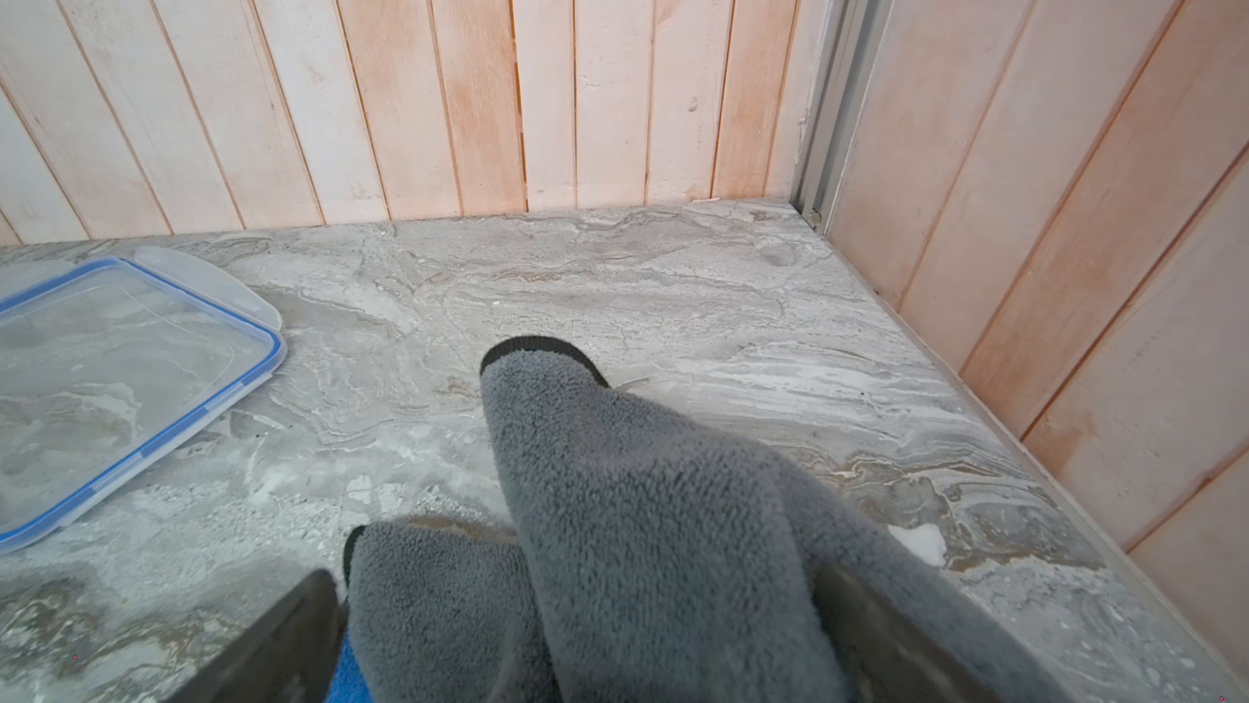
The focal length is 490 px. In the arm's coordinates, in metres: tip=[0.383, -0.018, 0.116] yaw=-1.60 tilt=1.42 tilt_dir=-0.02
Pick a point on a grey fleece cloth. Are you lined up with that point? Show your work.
Grey fleece cloth: at (670, 530)
Where the gripper would land if lowered straight down: below the picture
Gap right in the picture ≈ 0.016 m
Gap up in the picture ≈ 0.000 m
Picture right, in the arm's axes = (cos(yaw), sin(yaw)) = (cos(-1.60), sin(-1.60)) = (-0.029, -1.000)
Picture up, in the arm's axes = (-sin(yaw), cos(yaw)) = (1.000, -0.029)
Move = gap right × picture right + gap up × picture up = 0.016 × (-0.029, -1.000) + 0.000 × (1.000, -0.029) = (0.000, -0.016) m
Goal = tip + move = (0.383, -0.018) + (0.000, -0.016) = (0.383, -0.034) m
Distance to move = √(0.000² + (-0.016)²) = 0.016 m
Lined up (within 0.02 m)? 0.016 < 0.02, so yes
